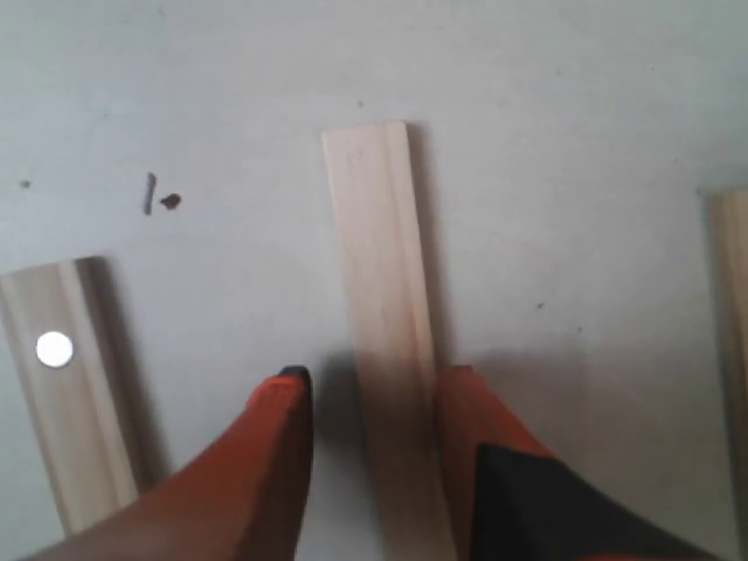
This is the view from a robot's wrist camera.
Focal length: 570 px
Trimming a strip off just one side edge, which side, right or left, would you crop to cut out the narrow plain pale-wood strip seen at x=376, y=269 but keep the wider holed strip seen at x=66, y=386?
Answer:
right
If you tore the picture into two strips with a vertical tear separating the narrow plain pale-wood strip seen at x=376, y=269 from the wider holed strip seen at x=66, y=386, which strip would the wider holed strip seen at x=66, y=386 be on, the right or left strip?
Answer:
left
